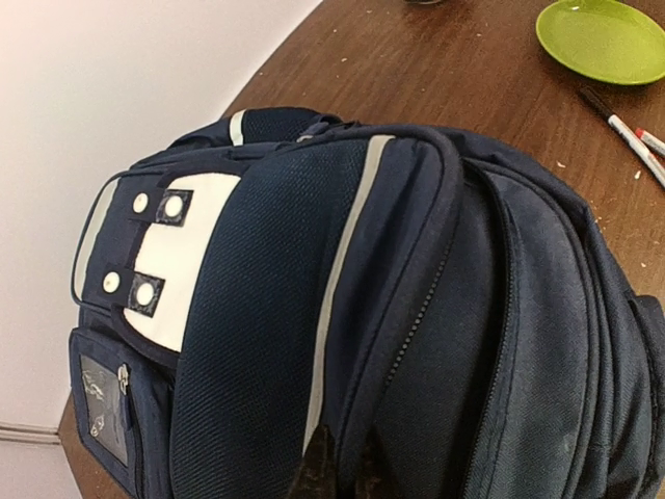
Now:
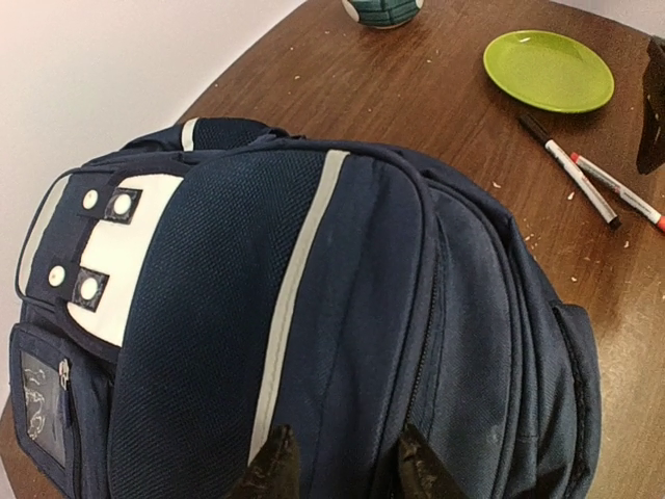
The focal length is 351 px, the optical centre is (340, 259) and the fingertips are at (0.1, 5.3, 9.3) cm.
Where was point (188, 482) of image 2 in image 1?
[250, 486]
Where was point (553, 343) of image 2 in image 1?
[632, 346]
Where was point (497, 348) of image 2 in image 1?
[573, 352]
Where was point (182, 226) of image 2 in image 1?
[239, 228]
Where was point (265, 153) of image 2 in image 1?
[317, 147]
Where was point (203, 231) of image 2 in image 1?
[261, 233]
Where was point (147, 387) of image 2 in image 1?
[207, 393]
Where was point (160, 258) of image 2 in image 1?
[217, 262]
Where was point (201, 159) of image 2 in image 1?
[251, 154]
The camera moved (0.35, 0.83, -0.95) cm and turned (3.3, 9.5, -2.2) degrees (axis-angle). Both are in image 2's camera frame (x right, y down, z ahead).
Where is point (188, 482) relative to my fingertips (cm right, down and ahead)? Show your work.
Same point in image 1: (250, 486)
Lens distortion: too large to triangulate
Depth: about 13.2 cm
Right of the camera: about -7.2 cm
Down from the camera: about 10.5 cm
Offset = (right, down, depth) - fingertips = (-7.2, 10.5, 13.2) - (0.1, 5.3, 9.3) = (-7.3, 5.2, 3.9) cm
If I closed now, would that point be between the fingertips? no
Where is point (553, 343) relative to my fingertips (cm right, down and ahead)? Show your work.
Same point in image 1: (632, 346)
Lens distortion: too large to triangulate
Depth: about 12.1 cm
Right of the camera: about 8.6 cm
Down from the camera: about 3.4 cm
Offset = (right, down, depth) - fingertips = (8.6, 3.4, 12.1) - (0.1, 5.3, 9.3) = (8.5, -1.9, 2.8) cm
If I closed now, would that point be between the fingertips? no
